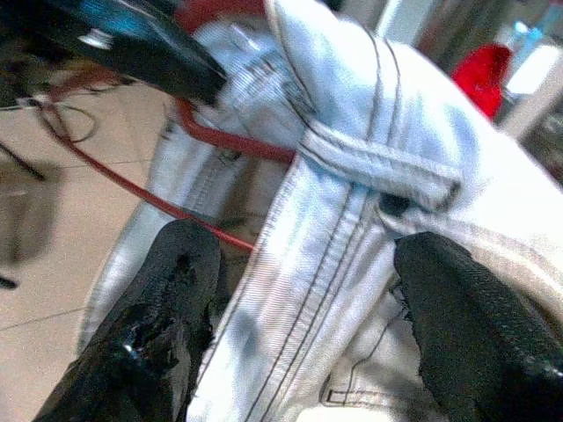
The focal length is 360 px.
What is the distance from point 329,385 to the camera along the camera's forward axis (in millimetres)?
133

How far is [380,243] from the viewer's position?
103 millimetres

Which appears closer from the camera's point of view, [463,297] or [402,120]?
[463,297]

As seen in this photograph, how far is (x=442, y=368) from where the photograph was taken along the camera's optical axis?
0.239ft

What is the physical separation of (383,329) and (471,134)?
2.58 inches

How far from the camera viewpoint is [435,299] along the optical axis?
3.07 inches

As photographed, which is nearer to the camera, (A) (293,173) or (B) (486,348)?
(B) (486,348)

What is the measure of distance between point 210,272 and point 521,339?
0.068 metres

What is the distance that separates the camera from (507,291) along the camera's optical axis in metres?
0.067

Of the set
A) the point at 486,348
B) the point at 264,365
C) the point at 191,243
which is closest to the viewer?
the point at 486,348

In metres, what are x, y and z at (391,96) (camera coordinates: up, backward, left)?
(0.034, -0.109, -0.033)

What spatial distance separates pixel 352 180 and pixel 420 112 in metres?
0.029

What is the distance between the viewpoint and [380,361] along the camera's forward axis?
0.394 feet

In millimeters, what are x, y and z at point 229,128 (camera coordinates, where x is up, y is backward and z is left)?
(28, -126, 19)

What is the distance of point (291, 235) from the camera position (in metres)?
0.109

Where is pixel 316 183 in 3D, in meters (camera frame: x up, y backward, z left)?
(0.007, -0.103, -0.010)

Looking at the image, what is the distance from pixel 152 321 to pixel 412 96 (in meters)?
0.097

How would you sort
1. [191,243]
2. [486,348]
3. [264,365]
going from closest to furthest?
[486,348], [191,243], [264,365]

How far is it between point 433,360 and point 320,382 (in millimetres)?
52

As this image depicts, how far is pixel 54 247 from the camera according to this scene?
1009 mm

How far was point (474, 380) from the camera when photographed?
6.2cm

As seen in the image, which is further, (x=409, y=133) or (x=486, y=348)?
(x=409, y=133)
